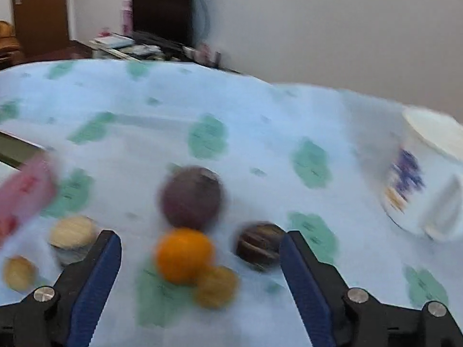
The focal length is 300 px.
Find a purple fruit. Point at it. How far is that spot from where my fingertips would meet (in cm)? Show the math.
Where the fingertips would meet: at (201, 240), depth ≈ 12.9 cm
Purple fruit: at (193, 198), depth ≈ 20.5 cm
Ahead = object depth - fingertip depth = 20.5 - 12.9 = 7.6 cm
Right of the fingertips ≈ -0.5 cm
Down from the fingertips ≈ -0.9 cm
Total distance = √(ahead² + right² + down²) = √(7.6² + (-0.5)² + (-0.9)²) = 7.7 cm
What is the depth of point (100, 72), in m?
0.386
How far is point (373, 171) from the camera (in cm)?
29.2
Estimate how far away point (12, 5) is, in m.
3.072
